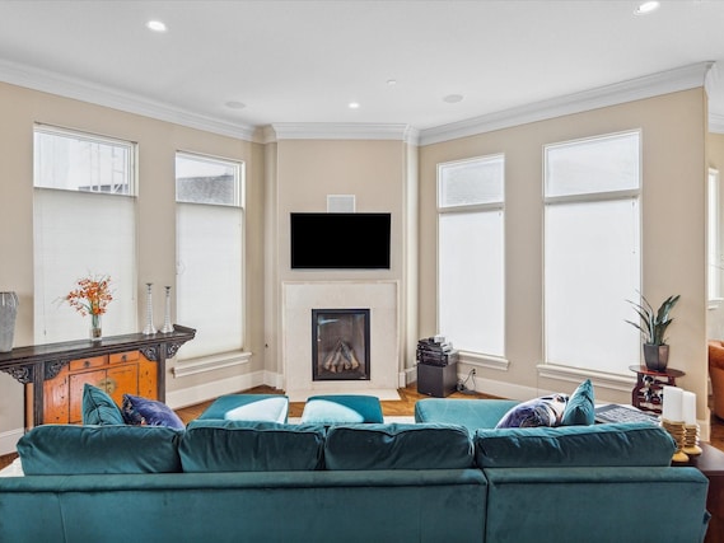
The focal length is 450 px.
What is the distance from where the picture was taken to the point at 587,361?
437 centimetres

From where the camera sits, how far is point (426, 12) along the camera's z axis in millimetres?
2758

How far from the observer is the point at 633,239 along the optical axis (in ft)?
13.4

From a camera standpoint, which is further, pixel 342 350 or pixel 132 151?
pixel 342 350

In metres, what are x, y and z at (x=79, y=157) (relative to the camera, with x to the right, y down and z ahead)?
(-2.46, -1.00, 3.84)

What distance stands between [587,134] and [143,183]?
13.7 ft

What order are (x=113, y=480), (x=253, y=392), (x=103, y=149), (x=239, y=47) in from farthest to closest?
(x=253, y=392) → (x=103, y=149) → (x=239, y=47) → (x=113, y=480)

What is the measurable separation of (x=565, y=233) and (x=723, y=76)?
173 cm

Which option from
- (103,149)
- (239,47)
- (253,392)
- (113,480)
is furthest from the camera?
(253,392)

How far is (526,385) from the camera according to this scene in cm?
471

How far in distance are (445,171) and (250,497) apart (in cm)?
445

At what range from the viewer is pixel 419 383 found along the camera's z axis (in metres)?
5.07

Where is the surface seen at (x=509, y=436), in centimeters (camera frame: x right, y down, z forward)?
(57, 64, 178)

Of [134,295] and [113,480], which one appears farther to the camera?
[134,295]

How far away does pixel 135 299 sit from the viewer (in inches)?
163

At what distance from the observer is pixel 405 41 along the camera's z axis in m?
3.13

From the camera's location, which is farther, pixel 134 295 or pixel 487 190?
pixel 487 190

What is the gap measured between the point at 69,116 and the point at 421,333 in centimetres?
420

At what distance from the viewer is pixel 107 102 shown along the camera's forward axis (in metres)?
3.94

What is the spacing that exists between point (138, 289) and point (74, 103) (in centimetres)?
168

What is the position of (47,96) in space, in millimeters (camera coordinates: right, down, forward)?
(-2565, -1432, 3591)

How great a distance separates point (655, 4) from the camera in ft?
8.99

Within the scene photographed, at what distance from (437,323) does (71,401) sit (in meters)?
3.70
